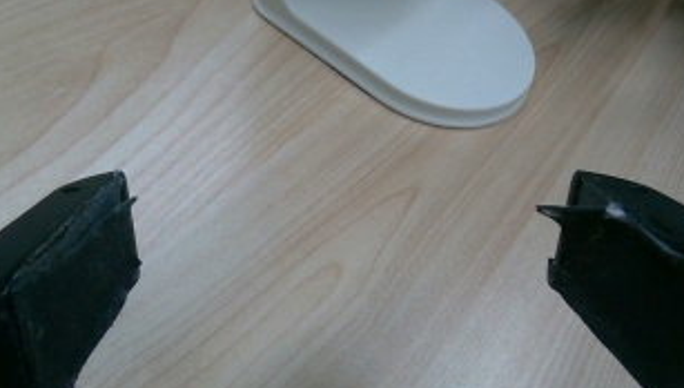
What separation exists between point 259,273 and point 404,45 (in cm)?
12.7

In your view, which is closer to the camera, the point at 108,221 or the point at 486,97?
the point at 108,221

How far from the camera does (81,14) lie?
201mm

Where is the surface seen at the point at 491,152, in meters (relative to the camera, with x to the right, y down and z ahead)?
(0.064, -0.018, 0.215)

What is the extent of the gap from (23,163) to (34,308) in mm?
119

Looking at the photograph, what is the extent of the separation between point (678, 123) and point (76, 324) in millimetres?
289

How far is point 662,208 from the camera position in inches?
3.24

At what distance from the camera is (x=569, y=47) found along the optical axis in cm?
27.3

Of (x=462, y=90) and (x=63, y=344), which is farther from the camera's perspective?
(x=462, y=90)

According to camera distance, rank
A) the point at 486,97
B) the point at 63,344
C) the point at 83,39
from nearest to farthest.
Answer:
the point at 63,344 < the point at 83,39 < the point at 486,97

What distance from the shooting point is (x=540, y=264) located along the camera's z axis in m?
0.188

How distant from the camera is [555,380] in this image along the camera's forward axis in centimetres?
16.4

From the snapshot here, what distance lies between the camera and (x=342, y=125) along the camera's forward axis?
0.202 meters

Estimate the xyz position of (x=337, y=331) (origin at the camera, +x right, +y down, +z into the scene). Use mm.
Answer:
(-2, 44, 154)

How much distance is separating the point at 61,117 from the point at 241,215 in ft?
0.252

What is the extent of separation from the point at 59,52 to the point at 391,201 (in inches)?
5.69

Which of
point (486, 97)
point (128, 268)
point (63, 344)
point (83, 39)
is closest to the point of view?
point (63, 344)

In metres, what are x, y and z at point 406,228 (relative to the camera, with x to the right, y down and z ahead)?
(0.024, 0.013, 0.182)

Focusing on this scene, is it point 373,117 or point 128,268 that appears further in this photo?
point 373,117

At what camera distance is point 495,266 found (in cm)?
18.3

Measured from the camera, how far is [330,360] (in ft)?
0.487

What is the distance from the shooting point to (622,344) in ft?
0.268

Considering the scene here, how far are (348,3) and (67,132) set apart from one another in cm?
13.6
